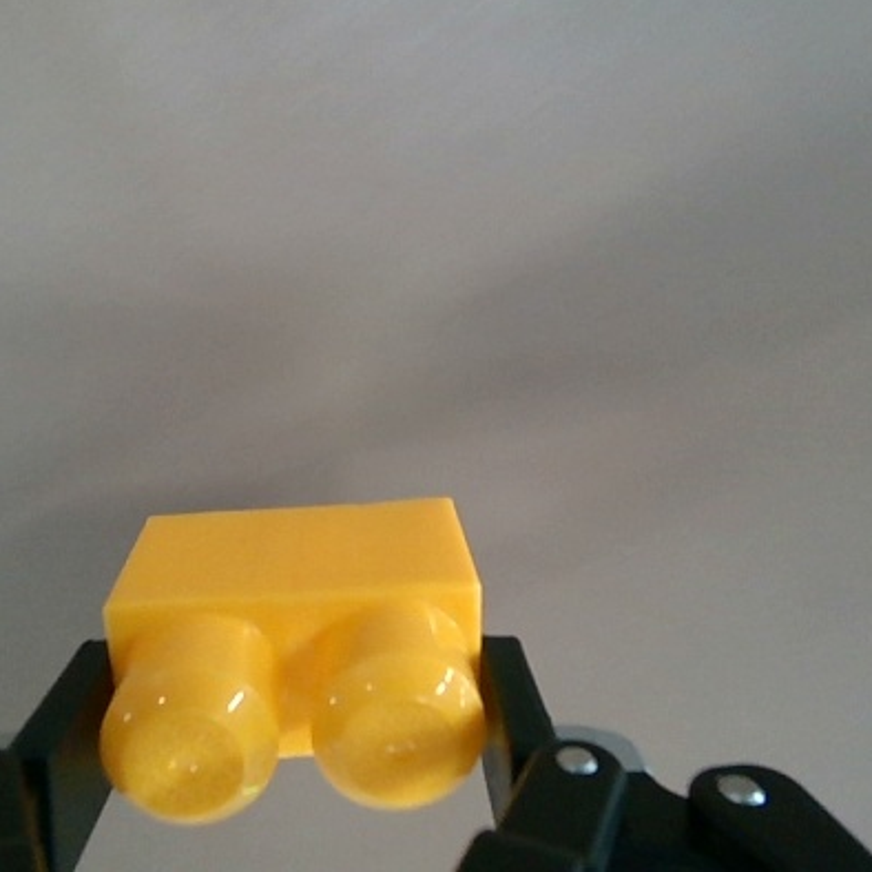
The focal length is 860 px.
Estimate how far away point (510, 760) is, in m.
0.12
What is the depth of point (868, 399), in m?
0.28
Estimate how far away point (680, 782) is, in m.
0.31
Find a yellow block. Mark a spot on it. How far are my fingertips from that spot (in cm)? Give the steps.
Where the fingertips would meet: at (302, 674), depth ~ 16.4 cm
Yellow block: at (297, 629), depth ~ 13.7 cm
Forward = object depth - fingertip depth = 13.7 - 16.4 = -2.7 cm
Right of the fingertips ~ 0.1 cm
Down from the fingertips ~ -1.8 cm
Distance = sqrt(forward**2 + right**2 + down**2) = sqrt((-2.7)**2 + 0.1**2 + (-1.8)**2) = 3.2 cm
